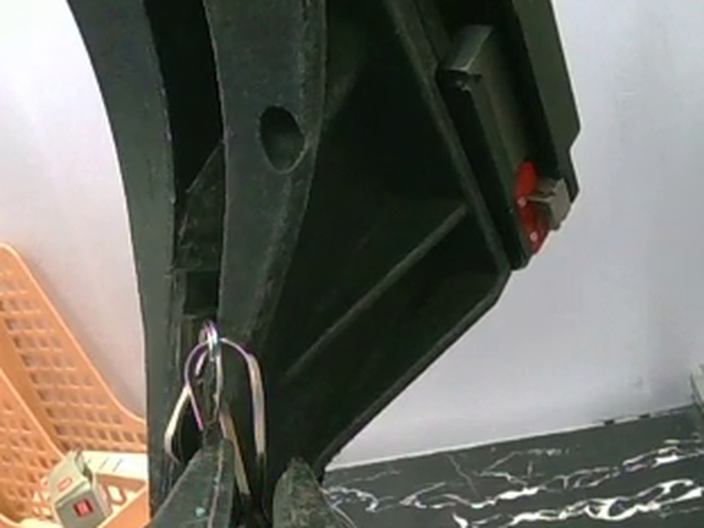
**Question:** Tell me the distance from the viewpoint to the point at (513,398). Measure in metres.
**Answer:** 0.813 m

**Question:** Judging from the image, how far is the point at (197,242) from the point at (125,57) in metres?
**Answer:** 0.033 m

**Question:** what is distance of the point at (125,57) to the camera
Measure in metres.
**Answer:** 0.146 m

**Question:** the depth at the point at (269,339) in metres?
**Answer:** 0.147 m

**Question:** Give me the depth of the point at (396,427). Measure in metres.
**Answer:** 0.837 m

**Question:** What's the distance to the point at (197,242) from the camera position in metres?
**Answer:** 0.154 m

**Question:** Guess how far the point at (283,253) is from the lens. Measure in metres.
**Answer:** 0.140 m

